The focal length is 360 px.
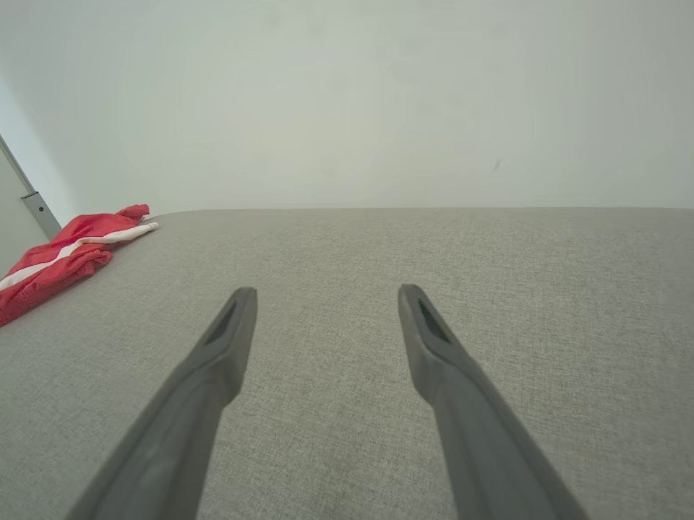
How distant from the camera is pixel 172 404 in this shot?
2.60 inches

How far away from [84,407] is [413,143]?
503mm

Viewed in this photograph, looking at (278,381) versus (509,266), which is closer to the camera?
(278,381)

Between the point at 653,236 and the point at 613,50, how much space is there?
0.263 m

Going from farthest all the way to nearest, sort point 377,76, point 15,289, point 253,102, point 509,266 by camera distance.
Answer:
point 253,102
point 377,76
point 15,289
point 509,266

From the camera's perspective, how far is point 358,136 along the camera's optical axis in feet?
1.881

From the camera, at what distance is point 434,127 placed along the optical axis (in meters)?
0.522

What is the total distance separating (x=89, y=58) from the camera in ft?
2.400

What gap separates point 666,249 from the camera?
0.247 m

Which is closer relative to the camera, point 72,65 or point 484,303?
point 484,303

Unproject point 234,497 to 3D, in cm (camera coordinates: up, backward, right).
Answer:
(-11.2, -15.7, -5.3)

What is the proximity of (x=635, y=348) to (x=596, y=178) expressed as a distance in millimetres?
369

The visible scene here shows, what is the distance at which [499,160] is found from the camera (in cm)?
50.7

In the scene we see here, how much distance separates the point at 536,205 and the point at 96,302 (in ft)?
1.840

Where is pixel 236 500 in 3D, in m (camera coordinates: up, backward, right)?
(-0.113, -0.155, -0.052)

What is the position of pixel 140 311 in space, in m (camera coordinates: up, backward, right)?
(-0.046, -0.309, -0.185)

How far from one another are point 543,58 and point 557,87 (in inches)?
1.50

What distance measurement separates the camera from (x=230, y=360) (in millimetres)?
82

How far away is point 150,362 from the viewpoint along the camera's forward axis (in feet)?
0.808

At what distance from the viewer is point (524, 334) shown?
20.1cm

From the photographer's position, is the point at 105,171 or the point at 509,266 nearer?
the point at 509,266

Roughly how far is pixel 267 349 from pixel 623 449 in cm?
19.4

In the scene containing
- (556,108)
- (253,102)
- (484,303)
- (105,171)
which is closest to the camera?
(484,303)
